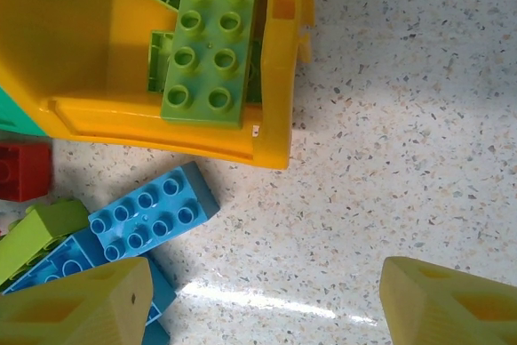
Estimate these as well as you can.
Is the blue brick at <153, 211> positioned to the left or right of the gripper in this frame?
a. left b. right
a
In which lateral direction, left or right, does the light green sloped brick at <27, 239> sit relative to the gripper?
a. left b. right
a
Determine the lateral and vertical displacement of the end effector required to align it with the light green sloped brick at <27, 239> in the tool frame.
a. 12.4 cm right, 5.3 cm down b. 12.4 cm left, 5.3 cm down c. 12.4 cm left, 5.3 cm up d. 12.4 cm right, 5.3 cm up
b
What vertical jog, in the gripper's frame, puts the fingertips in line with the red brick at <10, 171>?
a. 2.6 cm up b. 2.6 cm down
b
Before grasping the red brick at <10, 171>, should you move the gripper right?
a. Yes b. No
b
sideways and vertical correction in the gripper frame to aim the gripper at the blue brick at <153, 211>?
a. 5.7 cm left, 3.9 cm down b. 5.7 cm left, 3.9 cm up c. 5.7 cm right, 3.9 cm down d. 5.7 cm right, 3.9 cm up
a
